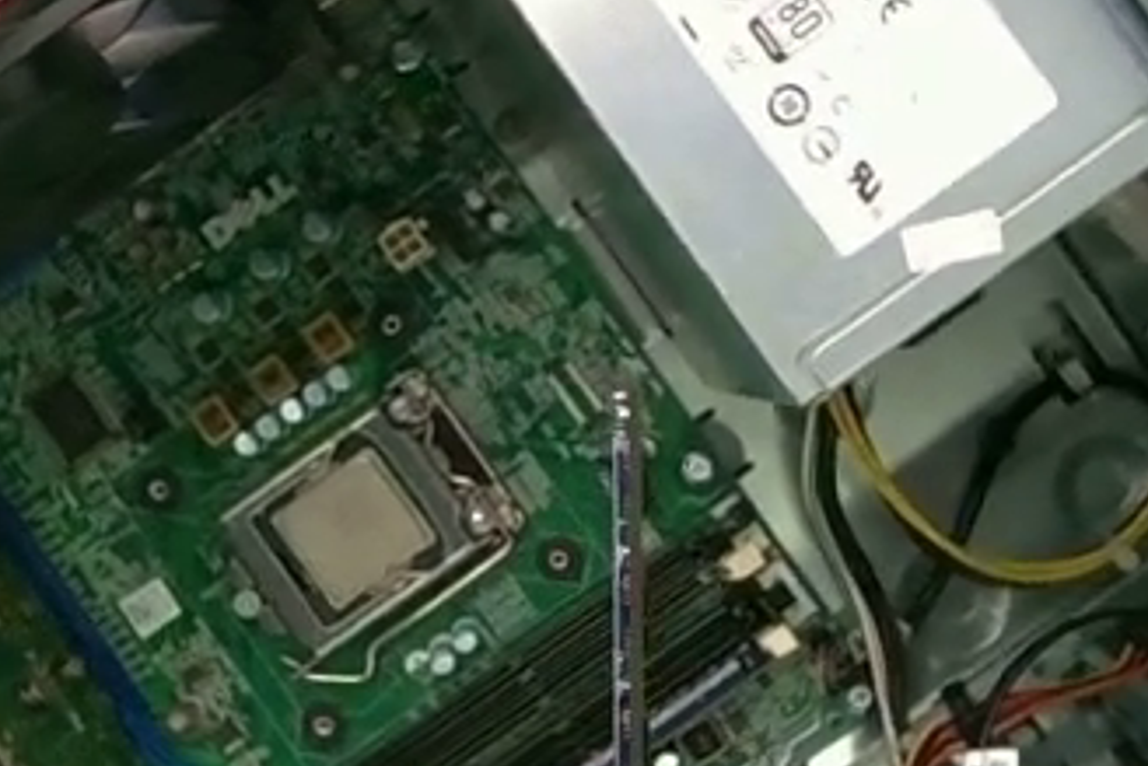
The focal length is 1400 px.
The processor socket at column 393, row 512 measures 7 cm across.
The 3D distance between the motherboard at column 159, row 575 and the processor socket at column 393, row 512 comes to 6 cm.
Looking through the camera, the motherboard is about 36 cm away.
